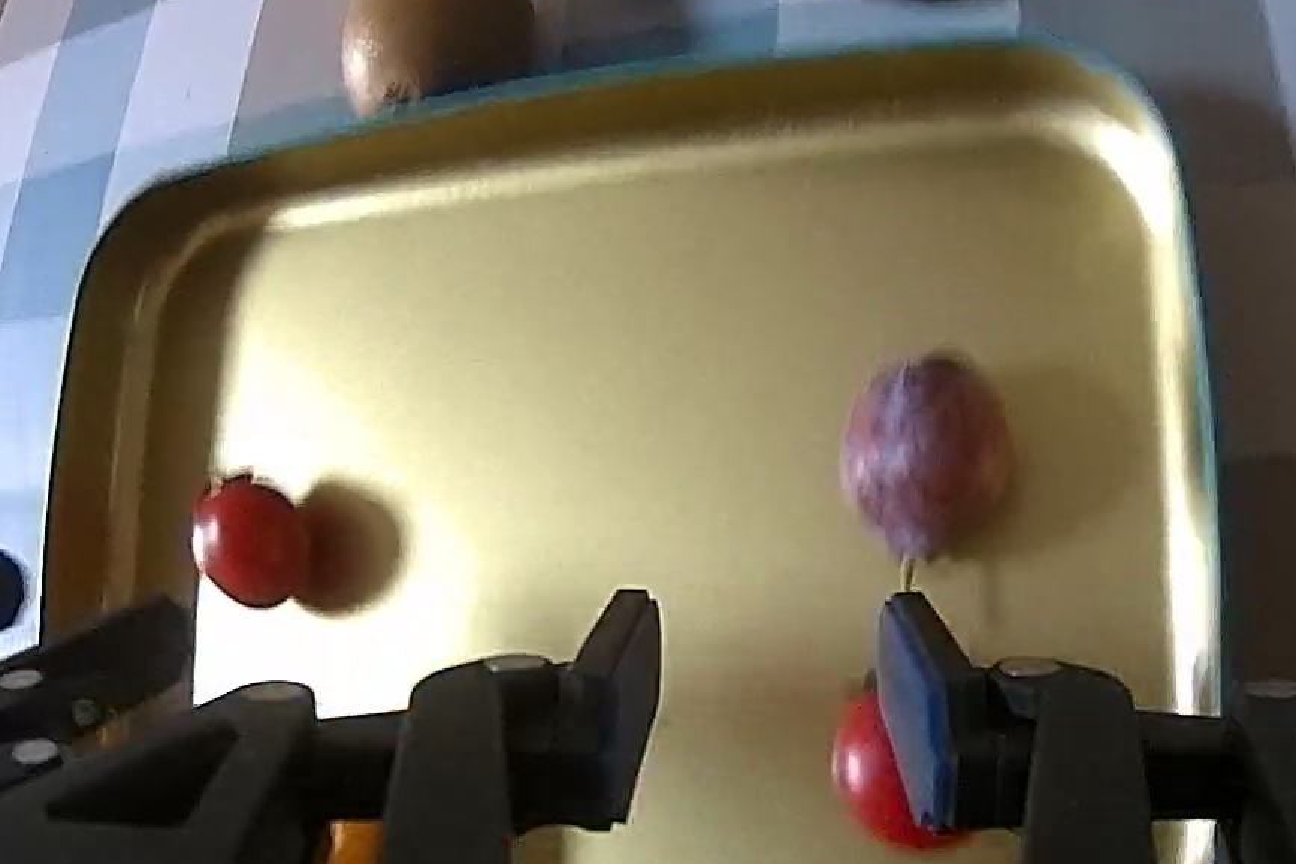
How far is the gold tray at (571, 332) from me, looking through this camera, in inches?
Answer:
11.0 inches or so.
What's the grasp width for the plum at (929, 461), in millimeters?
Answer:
Just about 36 millimeters.
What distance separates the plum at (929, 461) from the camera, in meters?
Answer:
Around 0.216 meters.
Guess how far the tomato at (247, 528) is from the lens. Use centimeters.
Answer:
26.2 centimeters from the camera.
